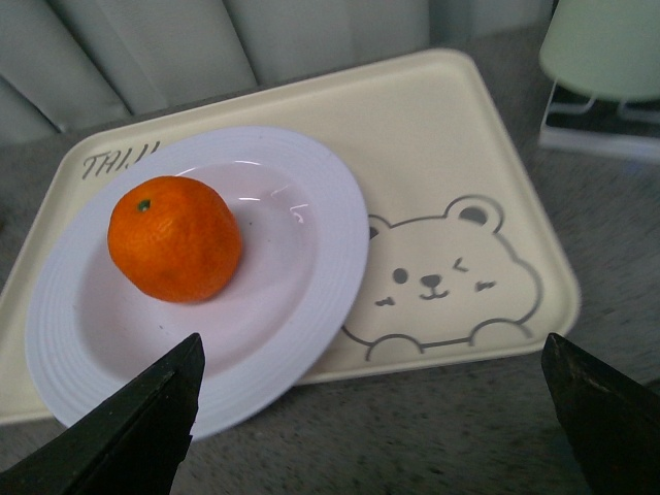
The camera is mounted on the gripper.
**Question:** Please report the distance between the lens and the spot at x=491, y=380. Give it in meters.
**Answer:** The distance from the camera to the spot at x=491, y=380 is 0.205 meters.

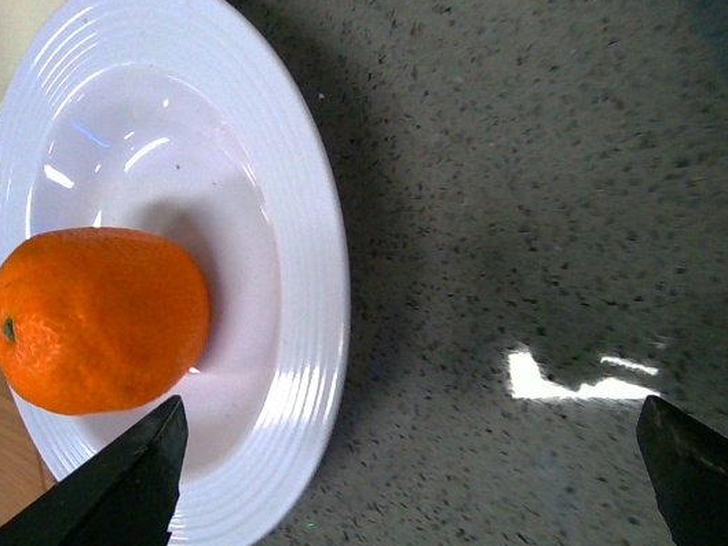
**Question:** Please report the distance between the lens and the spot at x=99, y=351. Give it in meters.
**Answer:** The distance from the camera to the spot at x=99, y=351 is 0.173 meters.

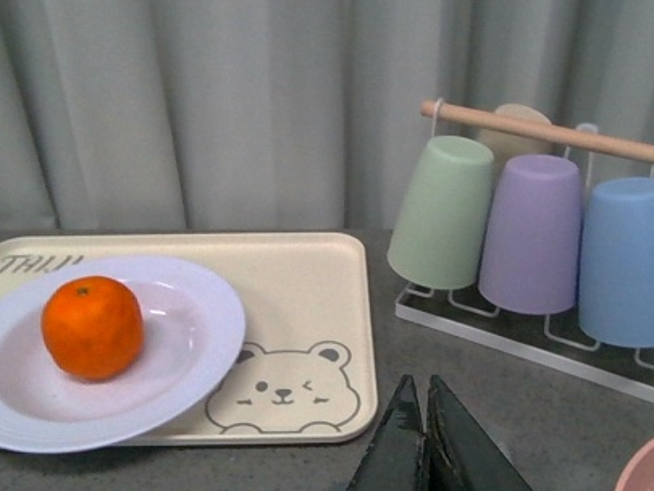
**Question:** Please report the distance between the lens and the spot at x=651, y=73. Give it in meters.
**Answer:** The distance from the camera to the spot at x=651, y=73 is 0.618 meters.

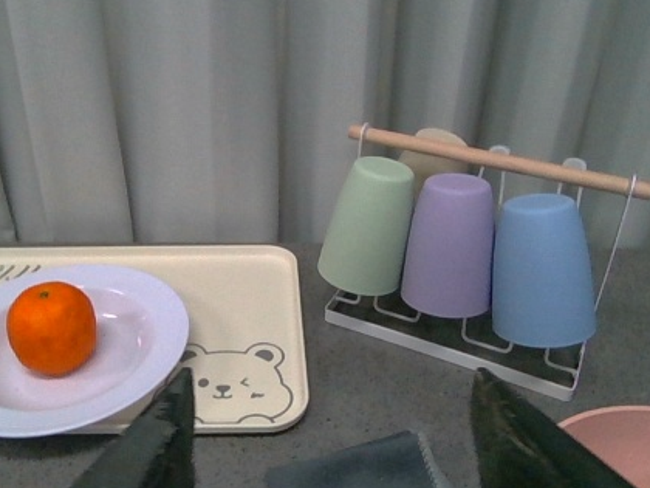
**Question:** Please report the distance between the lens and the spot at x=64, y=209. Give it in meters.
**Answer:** The distance from the camera to the spot at x=64, y=209 is 0.691 meters.

